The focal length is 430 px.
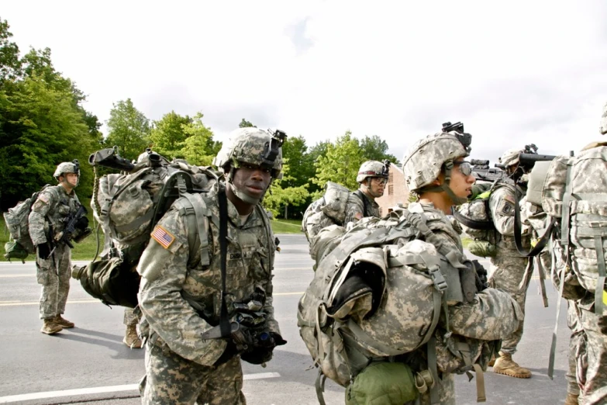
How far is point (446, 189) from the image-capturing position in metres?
2.56

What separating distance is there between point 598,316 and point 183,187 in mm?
3058

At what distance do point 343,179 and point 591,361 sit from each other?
27262 millimetres

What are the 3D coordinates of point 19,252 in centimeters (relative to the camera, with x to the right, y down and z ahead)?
(-423, 75, 648)

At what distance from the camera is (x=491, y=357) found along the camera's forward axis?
2.28 metres

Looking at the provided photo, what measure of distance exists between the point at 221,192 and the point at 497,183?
12.0 feet

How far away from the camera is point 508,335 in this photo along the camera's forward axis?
2156 mm

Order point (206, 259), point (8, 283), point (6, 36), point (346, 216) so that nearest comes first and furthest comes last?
point (206, 259) < point (346, 216) < point (8, 283) < point (6, 36)

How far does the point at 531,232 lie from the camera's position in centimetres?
490

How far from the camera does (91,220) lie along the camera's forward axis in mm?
29188

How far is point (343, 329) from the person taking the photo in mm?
2182

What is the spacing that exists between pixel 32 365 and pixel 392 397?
451 cm

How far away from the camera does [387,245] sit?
2.18m

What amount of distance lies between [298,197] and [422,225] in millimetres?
29297

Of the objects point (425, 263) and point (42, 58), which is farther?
point (42, 58)

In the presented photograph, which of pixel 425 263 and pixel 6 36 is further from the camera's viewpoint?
pixel 6 36

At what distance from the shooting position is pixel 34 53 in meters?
39.5

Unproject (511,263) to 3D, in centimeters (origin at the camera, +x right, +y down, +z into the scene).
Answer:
(247, 72, 515)

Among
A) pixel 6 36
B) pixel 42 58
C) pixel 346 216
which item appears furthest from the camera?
pixel 42 58

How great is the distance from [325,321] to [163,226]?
108cm

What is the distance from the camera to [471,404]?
4113 mm

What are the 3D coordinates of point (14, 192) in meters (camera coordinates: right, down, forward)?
(-18.90, -0.63, 28.36)
